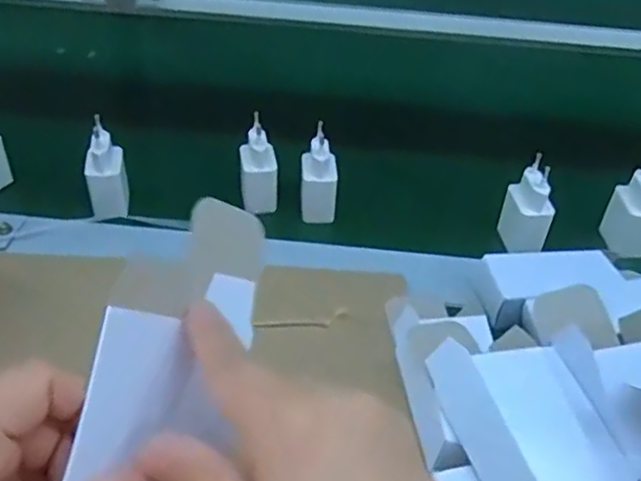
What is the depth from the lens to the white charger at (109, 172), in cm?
54.6
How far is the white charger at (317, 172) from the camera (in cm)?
55.2
